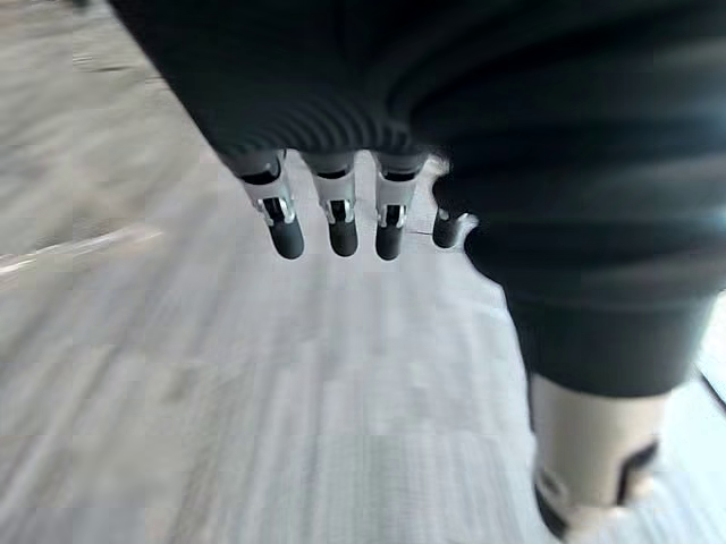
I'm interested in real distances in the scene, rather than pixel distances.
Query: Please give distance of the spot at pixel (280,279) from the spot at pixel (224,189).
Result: 37.4 cm
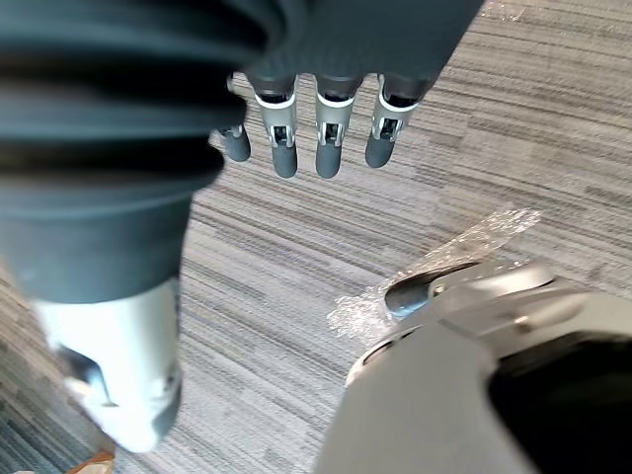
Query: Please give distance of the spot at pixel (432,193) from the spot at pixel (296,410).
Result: 51.1 cm
